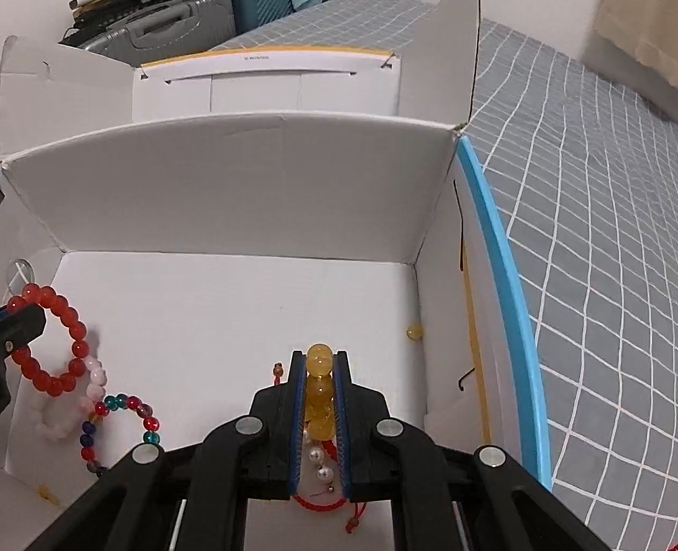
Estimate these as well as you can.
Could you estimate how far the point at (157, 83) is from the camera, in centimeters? 33.0 centimeters
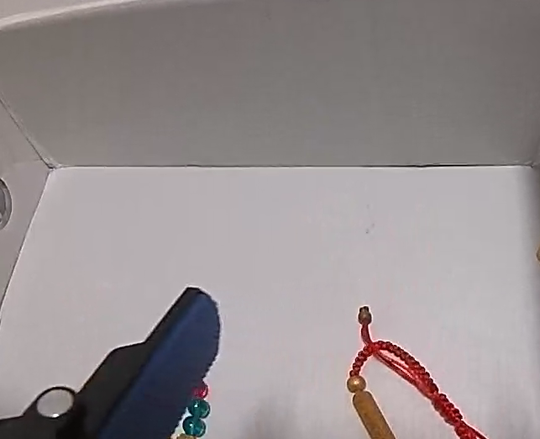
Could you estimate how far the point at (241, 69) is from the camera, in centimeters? 24.4 centimeters
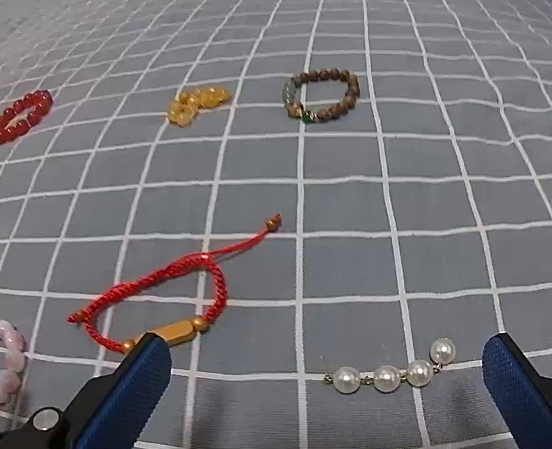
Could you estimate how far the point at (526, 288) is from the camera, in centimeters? 16.7 centimeters
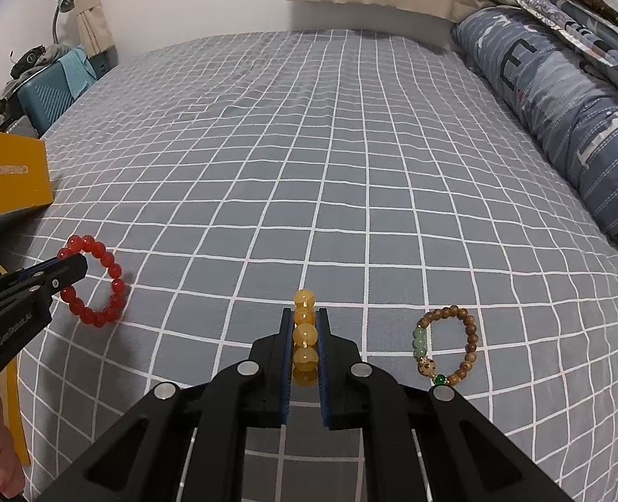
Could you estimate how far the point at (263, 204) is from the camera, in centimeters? 26.5 centimeters
